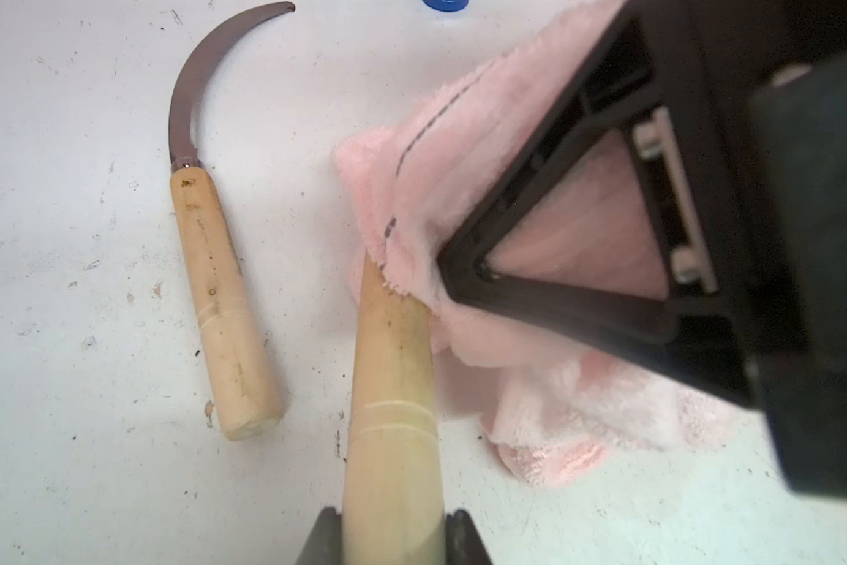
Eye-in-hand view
1. Turned a quarter turn counterclockwise, would the wooden handle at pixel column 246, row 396 sit above the pink fuzzy rag in the picture?
no
2. After a 90-degree clockwise rotation of the image, is the pink fuzzy rag positioned below or above the wooden handle?
below
